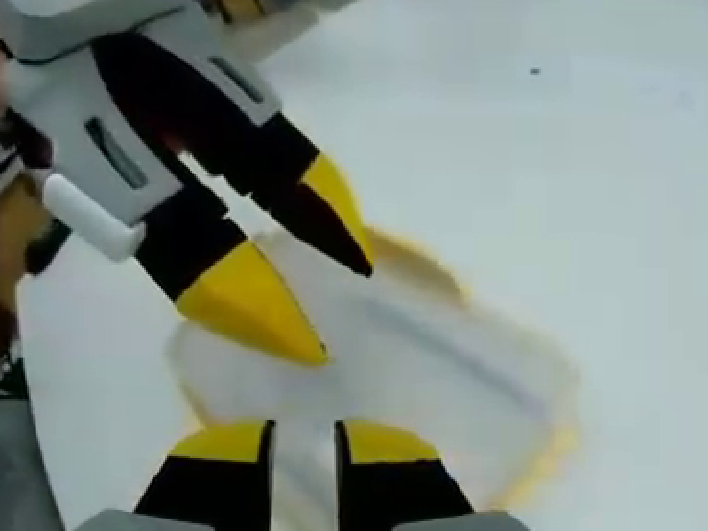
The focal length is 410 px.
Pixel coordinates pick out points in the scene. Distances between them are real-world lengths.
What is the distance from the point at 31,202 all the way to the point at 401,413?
1.897m

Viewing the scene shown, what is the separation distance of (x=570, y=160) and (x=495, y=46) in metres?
0.233

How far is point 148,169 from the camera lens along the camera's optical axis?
0.322 feet

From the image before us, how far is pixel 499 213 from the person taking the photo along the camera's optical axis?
0.266 m

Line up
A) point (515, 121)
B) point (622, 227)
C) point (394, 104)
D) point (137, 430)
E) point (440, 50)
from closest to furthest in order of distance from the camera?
1. point (622, 227)
2. point (137, 430)
3. point (515, 121)
4. point (394, 104)
5. point (440, 50)

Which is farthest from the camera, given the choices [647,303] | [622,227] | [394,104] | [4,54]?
[394,104]

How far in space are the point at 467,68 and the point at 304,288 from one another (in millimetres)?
313

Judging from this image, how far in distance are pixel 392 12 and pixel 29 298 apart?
2.460 feet

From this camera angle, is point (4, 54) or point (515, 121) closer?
point (4, 54)

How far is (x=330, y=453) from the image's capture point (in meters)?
0.202

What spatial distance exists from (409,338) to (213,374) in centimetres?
13.3

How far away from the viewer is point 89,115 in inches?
3.54

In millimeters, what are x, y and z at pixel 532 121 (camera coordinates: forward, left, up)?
(314, -159, 121)

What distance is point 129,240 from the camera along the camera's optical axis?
9.5 centimetres

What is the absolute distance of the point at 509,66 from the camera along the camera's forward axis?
15.04 inches

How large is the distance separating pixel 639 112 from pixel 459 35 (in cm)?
28.4

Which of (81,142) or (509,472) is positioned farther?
(509,472)

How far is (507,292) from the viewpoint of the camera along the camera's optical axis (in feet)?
0.749

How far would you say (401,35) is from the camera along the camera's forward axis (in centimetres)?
52.9

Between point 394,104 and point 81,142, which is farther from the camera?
point 394,104

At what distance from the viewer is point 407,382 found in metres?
0.215

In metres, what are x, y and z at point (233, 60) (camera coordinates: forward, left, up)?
(0.134, 0.044, 0.077)

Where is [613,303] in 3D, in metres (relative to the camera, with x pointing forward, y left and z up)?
(0.198, -0.148, -0.024)
